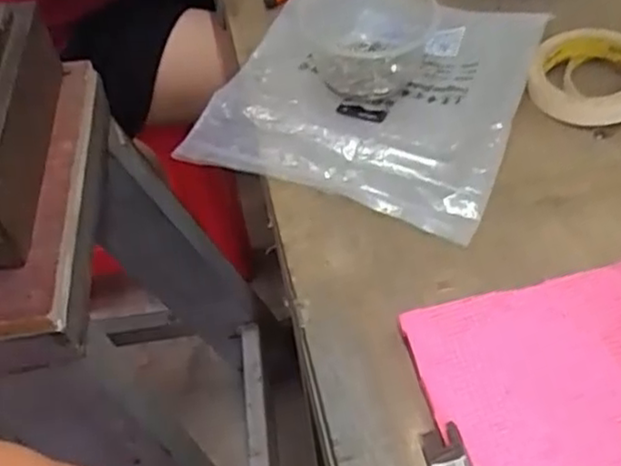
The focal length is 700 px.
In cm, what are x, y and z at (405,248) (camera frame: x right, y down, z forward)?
(6.5, 1.0, 46.9)

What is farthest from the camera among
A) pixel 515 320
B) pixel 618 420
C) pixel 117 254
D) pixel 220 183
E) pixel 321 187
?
pixel 220 183

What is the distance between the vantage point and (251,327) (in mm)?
1068

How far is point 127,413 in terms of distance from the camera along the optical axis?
636 millimetres

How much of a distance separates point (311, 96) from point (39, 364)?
296mm

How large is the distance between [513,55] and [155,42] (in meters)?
0.434

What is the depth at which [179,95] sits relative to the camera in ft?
3.396

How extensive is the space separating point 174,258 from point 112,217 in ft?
0.350

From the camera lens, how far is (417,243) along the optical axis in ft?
1.544

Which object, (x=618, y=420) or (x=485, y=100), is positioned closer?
(x=618, y=420)

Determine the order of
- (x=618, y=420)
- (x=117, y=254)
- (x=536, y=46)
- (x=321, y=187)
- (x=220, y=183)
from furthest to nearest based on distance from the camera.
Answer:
1. (x=220, y=183)
2. (x=117, y=254)
3. (x=536, y=46)
4. (x=321, y=187)
5. (x=618, y=420)

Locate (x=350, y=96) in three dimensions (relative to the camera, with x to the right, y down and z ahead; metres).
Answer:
(0.033, -0.112, 0.566)

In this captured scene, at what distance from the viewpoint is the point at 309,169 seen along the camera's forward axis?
53.1 centimetres

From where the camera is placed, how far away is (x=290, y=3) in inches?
24.97

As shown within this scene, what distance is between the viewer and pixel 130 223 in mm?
847

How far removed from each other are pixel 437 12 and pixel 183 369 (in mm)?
797

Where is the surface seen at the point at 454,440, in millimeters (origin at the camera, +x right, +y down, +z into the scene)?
(77, 110, 372)

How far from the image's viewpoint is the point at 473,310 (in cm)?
42.4

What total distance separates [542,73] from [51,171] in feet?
1.344

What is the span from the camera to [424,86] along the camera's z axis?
58.0 cm

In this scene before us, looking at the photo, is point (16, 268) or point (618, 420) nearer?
point (618, 420)

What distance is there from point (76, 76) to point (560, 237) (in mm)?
461
